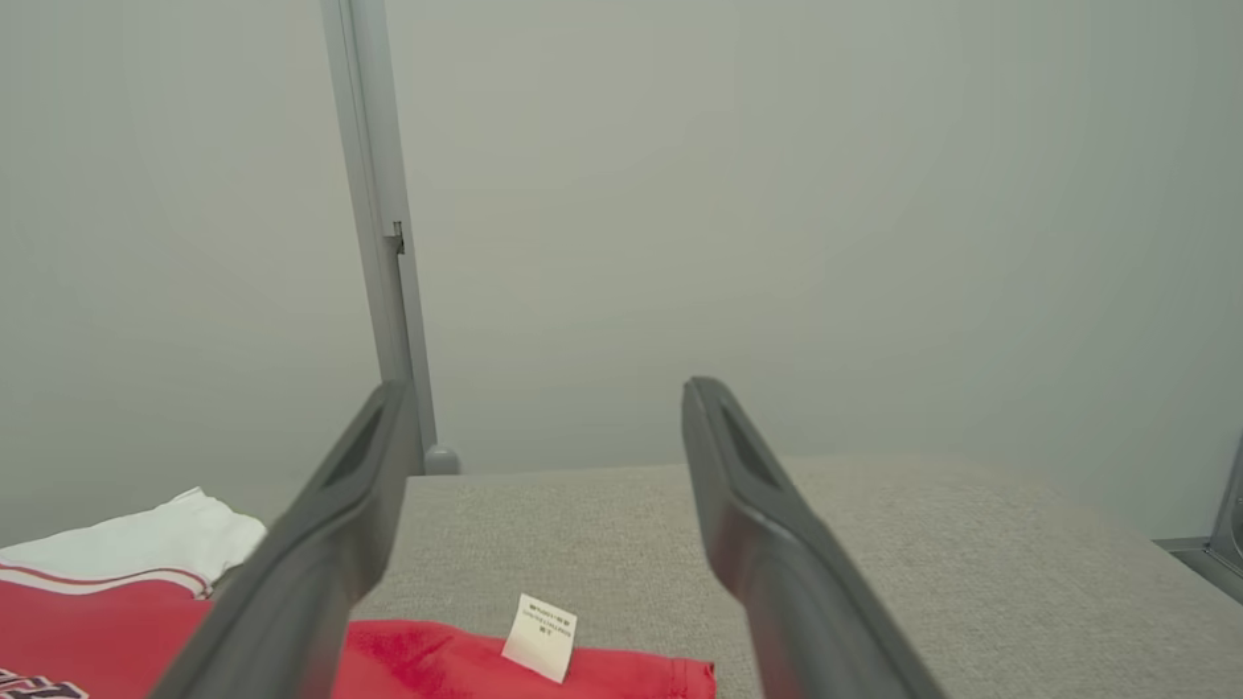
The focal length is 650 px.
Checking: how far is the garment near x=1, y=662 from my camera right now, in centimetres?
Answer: 25.6 centimetres.
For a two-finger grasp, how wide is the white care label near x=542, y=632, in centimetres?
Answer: 2.5 centimetres.
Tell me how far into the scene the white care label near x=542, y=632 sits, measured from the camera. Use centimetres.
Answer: 25.9 centimetres.
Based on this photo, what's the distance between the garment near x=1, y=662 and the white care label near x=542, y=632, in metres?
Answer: 0.219 metres.
